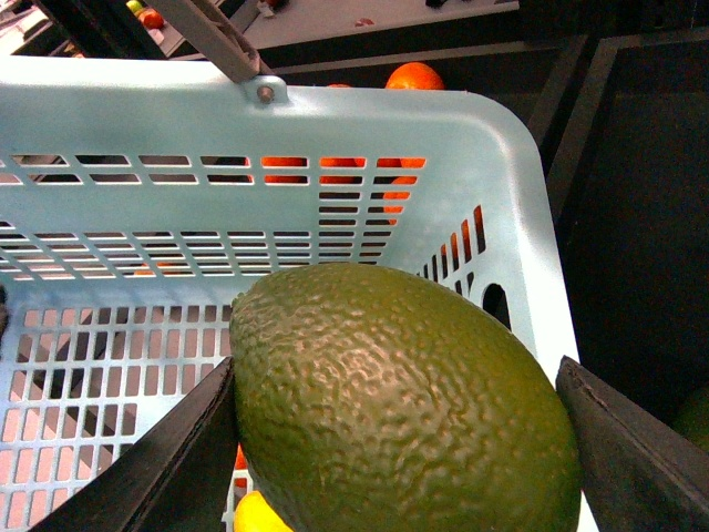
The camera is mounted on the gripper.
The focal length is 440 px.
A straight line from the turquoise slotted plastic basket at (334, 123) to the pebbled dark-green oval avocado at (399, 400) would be fourteen centimetres long.
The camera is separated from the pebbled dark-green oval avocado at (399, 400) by seven centimetres.
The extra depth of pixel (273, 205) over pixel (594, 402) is sixteen centimetres.
